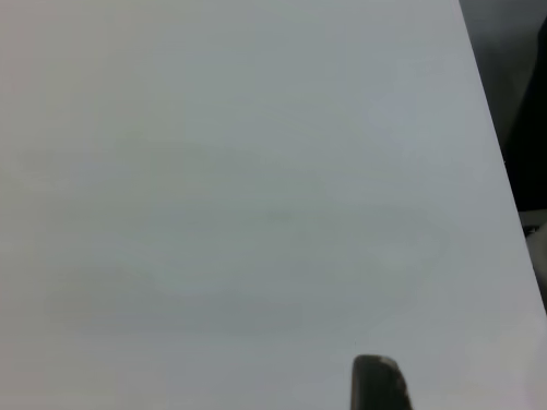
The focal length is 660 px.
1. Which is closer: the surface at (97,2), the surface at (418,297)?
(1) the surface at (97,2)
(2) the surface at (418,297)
2
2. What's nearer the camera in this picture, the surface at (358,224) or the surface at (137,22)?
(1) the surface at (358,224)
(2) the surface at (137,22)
1
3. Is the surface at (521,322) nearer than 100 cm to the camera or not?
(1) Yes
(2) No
1
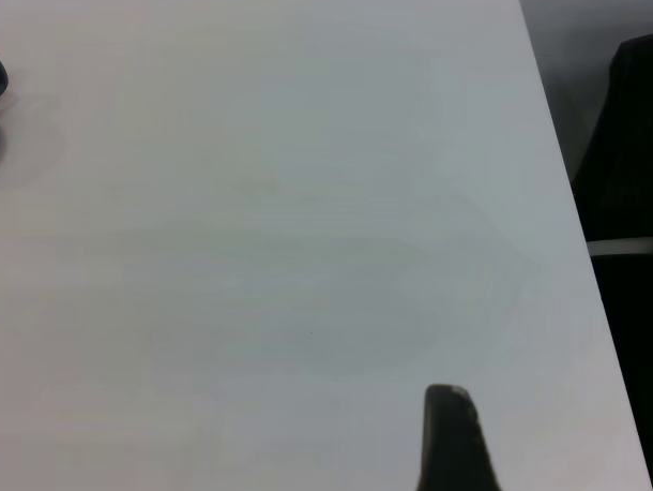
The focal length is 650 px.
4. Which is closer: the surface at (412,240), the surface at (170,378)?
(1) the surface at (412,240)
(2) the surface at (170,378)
2
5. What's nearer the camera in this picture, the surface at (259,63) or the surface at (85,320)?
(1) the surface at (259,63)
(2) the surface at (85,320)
2
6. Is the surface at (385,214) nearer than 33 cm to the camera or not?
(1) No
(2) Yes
1
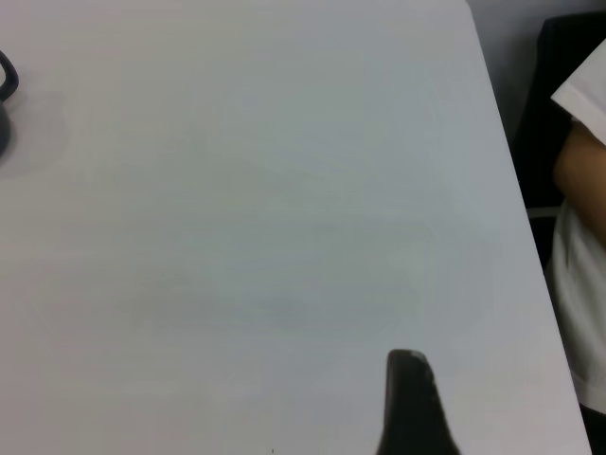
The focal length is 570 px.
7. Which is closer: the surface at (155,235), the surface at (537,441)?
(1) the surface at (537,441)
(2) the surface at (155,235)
1
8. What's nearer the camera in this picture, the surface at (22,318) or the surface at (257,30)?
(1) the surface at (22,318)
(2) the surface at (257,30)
1
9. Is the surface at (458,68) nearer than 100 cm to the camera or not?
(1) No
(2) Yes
2
